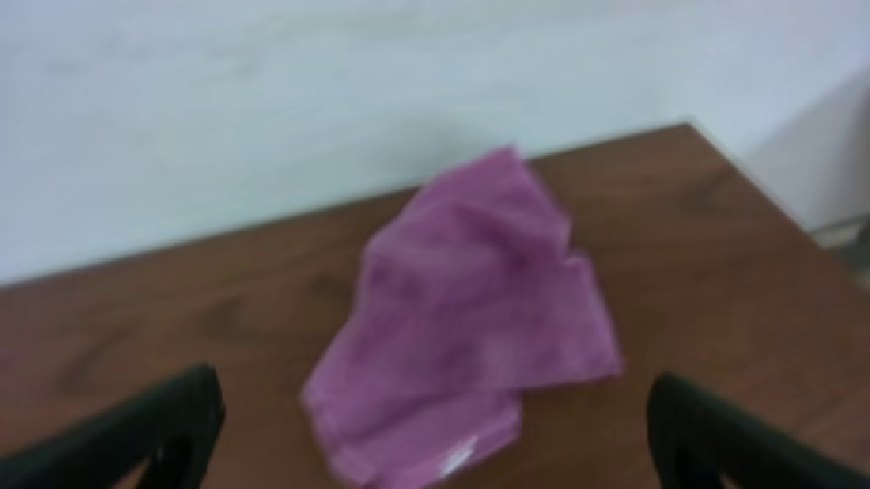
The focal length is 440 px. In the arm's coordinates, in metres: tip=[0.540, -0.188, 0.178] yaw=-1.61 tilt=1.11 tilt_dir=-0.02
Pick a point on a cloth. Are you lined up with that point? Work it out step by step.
Cloth: pixel (479, 325)
Going straight down, the gripper lands: below the image
Offset right in the image: about 0.027 m
Offset up in the image: about 0.116 m
Image right, in the arm's axes = (cos(yaw), sin(yaw)) = (cos(-1.61), sin(-1.61)) = (-0.039, -0.999)
Image up, in the arm's axes = (-sin(yaw), cos(yaw)) = (0.999, -0.039)
Move = offset right * image right + offset up * image up = 0.027 * (-0.039, -0.999) + 0.116 * (0.999, -0.039) = (0.115, -0.031) m
Goal = tip + move = (0.540, -0.188) + (0.115, -0.031) = (0.655, -0.219) m
Distance to move = sqrt(0.115^2 + (-0.031)^2) = 0.119 m
Lined up (within 0.02 m)? 0.119 >= 0.02, so no
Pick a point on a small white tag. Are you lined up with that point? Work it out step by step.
Small white tag: pixel (460, 455)
Going straight down, the gripper lands: below the image
Offset right in the image: about 0.012 m
Offset up in the image: about 0.032 m
Image right, in the arm's axes = (cos(yaw), sin(yaw)) = (cos(-1.61), sin(-1.61)) = (-0.039, -0.999)
Image up, in the arm's axes = (-sin(yaw), cos(yaw)) = (0.999, -0.039)
Move = offset right * image right + offset up * image up = 0.012 * (-0.039, -0.999) + 0.032 * (0.999, -0.039) = (0.032, -0.013) m
Goal = tip + move = (0.540, -0.188) + (0.032, -0.013) = (0.572, -0.201) m
Distance to move = sqrt(0.032^2 + (-0.013)^2) = 0.035 m
Lined up (within 0.02 m)? 0.035 >= 0.02, so no
